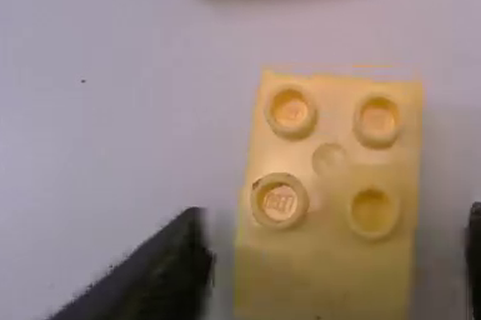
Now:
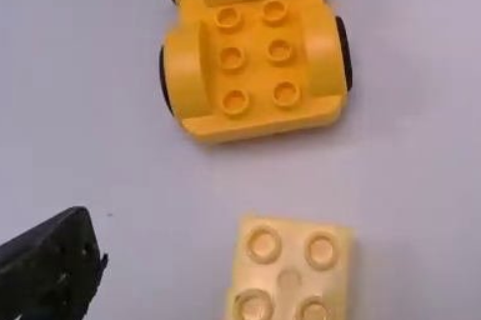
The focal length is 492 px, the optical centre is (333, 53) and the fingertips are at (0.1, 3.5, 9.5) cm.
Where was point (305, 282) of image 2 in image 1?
[354, 164]
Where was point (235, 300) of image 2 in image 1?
[253, 189]
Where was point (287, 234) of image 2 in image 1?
[328, 97]
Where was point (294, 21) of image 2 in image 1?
out of view
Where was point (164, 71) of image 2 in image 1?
out of view
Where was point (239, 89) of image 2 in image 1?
out of view
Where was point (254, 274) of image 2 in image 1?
[279, 153]
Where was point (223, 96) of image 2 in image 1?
out of view
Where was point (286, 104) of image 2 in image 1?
out of view
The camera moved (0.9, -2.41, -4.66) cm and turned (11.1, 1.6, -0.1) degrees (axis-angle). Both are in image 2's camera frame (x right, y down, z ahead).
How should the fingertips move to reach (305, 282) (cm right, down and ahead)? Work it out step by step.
In image 1: (354, 164)
Lens distortion: small
Corrected for the turn = (354, 164) rotated by (-11.1, -1.6, 0.1) degrees = (341, 270)
Disparity in x = 341 - 305 = 36 px
Pixels from centre = 341 - 333 = 8 px
Depth = (focal length × move right - pixels from centre × move ahead) / disparity = (492 × 0.9 - 8 × (-4.66)) / 36 = (442.8 - (-37.28)) / 36 = 480.08 / 36 = 13.3 cm
Right of the camera = (x - centre x) × depth / focal length = (305 - 333) × 13.3 / 492 = -0.8 cm
Down from the camera = (y - centre y) × depth / focal length = (282 - 53) × 13.3 / 492 = 6.2 cm
Offset = (right, down, depth) - fingertips = (-0.8, 6.2, 13.3) - (0.1, 3.5, 9.5) = (-0.9, 2.7, 3.8) cm
Between the fingers? no
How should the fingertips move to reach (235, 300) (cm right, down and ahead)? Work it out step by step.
In image 1: (253, 189)
Lens distortion: small
Corrected for the turn = (253, 189) rotated by (-11.1, -1.6, 0.1) degrees = (232, 300)
Disparity in x = 232 - 235 = -3 px, too small to triangulate
Depth by eye ≈ 12.5 cm
Right of the camera = (x - centre x) × depth / focal length = (235 - 333) × 12.5 / 492 = -2.5 cm
Down from the camera = (y - centre y) × depth / focal length = (300 - 53) × 12.5 / 492 = 6.3 cm
Offset = (right, down, depth) - fingertips = (-2.5, 6.3, 12.5) - (0.1, 3.5, 9.5) = (-2.6, 2.8, 3.0) cm
Between the fingers? no
